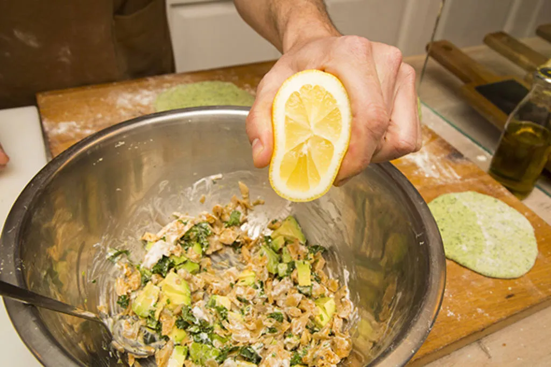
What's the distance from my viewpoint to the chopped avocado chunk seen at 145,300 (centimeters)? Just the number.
40.5
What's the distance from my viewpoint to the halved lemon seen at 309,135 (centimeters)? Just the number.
34.0
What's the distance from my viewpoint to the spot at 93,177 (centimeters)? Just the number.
41.8
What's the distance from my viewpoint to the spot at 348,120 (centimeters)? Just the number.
32.9
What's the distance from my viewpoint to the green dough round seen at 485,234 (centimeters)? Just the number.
46.5
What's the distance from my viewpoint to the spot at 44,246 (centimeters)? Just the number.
36.9
